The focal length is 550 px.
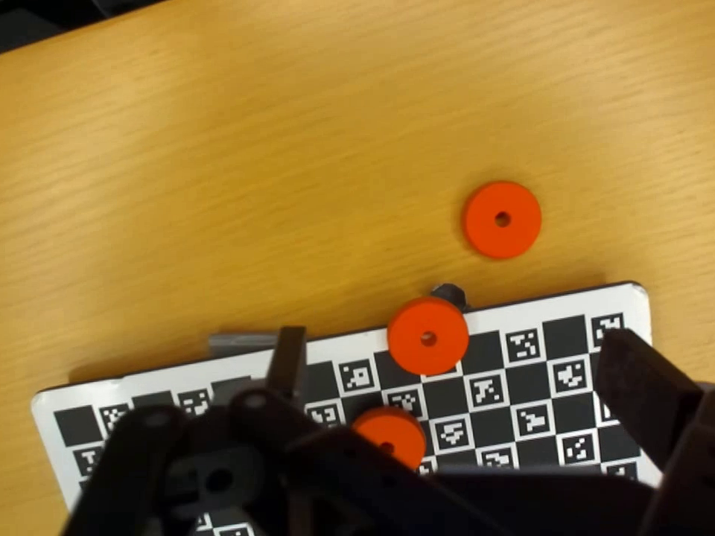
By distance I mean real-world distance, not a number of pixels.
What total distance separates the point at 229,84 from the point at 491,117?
0.126m

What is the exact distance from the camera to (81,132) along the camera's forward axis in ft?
0.867

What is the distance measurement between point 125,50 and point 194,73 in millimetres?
34

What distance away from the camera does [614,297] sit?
0.254 m

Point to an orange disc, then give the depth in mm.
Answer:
(502, 220), 267 mm

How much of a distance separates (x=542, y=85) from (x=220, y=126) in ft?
0.506

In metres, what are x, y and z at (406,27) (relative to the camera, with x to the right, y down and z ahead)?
(0.023, -0.112, 0.255)

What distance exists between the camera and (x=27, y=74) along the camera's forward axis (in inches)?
10.24

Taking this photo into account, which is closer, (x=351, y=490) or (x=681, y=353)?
(x=351, y=490)

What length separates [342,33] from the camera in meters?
0.256

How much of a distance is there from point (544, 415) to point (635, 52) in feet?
0.582

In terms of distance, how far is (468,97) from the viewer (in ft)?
0.855

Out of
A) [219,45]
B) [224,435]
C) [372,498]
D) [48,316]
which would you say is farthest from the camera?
[48,316]

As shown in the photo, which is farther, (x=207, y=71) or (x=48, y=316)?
(x=48, y=316)

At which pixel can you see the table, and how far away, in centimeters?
[208,187], 26.8 centimeters

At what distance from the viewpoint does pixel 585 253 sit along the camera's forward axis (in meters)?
0.273

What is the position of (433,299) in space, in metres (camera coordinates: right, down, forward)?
(0.034, 0.014, 0.247)

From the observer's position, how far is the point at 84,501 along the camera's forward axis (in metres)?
0.086

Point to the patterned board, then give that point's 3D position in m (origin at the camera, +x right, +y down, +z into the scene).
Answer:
(517, 380), at (0.077, 0.054, 0.263)

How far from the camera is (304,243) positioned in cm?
27.2
